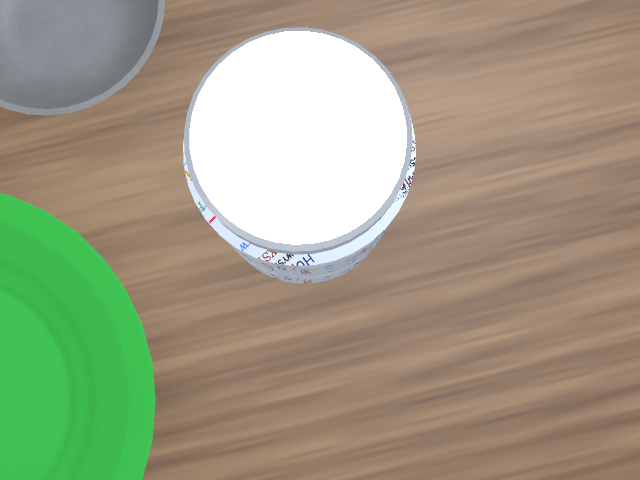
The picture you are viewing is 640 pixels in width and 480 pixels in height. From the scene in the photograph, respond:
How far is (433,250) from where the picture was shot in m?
0.396

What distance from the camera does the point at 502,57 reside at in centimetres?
40.7

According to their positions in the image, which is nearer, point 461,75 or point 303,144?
point 303,144

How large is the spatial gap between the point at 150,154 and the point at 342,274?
0.109 metres

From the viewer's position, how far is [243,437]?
38.7 cm

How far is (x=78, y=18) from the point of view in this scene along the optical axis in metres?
0.404

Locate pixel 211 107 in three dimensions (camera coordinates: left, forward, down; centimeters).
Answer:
(3.5, 26.8, -4.3)

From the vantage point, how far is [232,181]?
26.5 centimetres

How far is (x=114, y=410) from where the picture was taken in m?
0.375

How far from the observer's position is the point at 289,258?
28.0 centimetres

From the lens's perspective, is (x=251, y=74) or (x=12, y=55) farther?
(x=12, y=55)

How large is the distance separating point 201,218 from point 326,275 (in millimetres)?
79

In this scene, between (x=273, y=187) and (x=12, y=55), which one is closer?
(x=273, y=187)

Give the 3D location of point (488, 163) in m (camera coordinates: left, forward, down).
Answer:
(-0.081, 0.401, -0.037)

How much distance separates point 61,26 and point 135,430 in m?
0.196

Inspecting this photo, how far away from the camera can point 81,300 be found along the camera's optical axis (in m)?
0.381

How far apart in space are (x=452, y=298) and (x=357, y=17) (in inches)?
5.69
